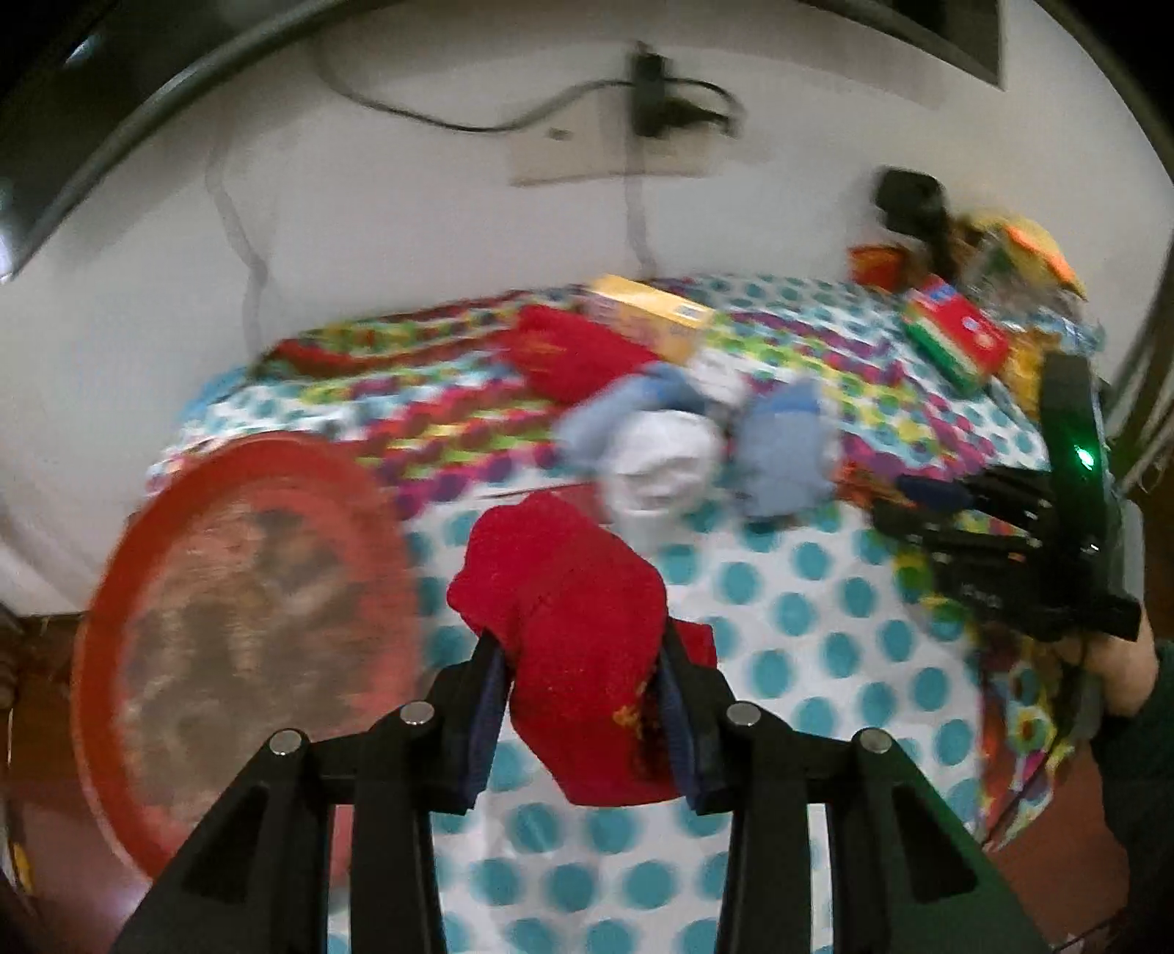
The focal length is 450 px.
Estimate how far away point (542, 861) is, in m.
0.151
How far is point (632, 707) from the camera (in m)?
0.090
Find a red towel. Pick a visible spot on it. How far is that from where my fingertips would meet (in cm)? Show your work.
Where the fingertips would meet: pixel (578, 624), depth ~ 13.1 cm
Red towel: pixel (577, 610), depth ~ 10.2 cm
Ahead = object depth - fingertip depth = 10.2 - 13.1 = -2.9 cm
Right of the fingertips ~ 0.0 cm
Down from the fingertips ~ -1.1 cm
Distance = sqrt(ahead**2 + right**2 + down**2) = sqrt((-2.9)**2 + 0.0**2 + (-1.1)**2) = 3.1 cm
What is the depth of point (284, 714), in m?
0.190
